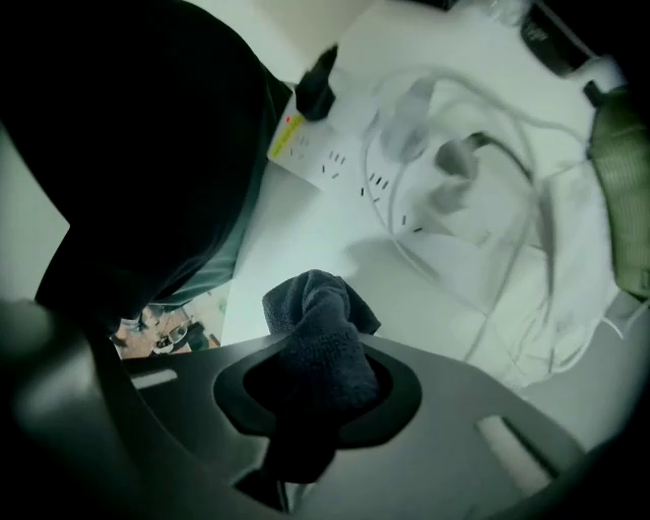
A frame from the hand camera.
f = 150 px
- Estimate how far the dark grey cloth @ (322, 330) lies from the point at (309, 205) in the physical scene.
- 6.7 inches
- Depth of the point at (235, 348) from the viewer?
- 2.8 inches
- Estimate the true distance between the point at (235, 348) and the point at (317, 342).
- 1.8 inches
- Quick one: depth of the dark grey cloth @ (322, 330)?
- 3.0 inches
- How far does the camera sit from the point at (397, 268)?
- 7.0 inches
